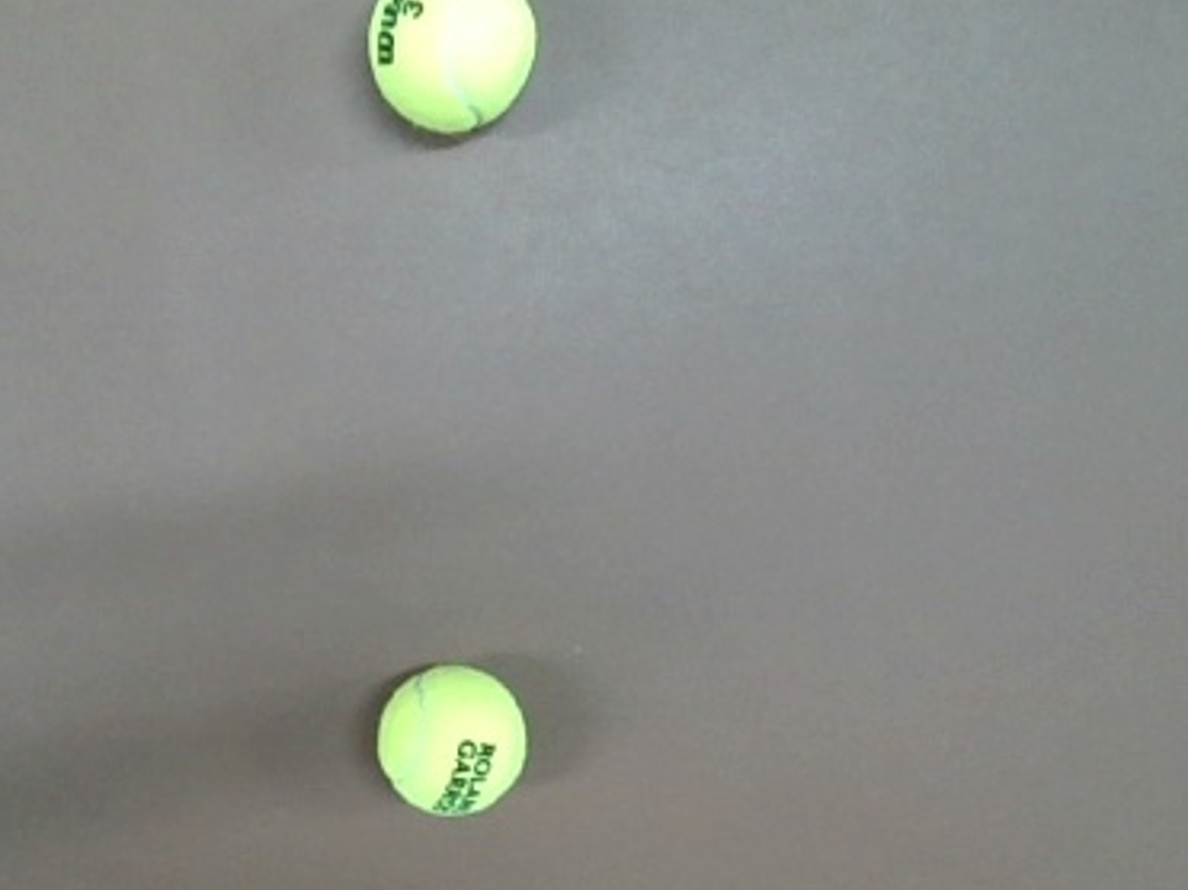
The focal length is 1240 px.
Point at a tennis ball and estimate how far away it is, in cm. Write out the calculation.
Location: (453, 24)
Edge pixels: (369, 41), (533, 41)
Apparent size = 533 - 369 = 164 px
Real size ≈ 6.5 cm
Distance = focal length * real size / apparent size = 1240 * 6.5 / 164 = 49.1 cm
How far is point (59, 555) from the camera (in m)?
0.586
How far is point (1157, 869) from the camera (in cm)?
62.5
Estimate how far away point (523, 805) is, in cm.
61.6
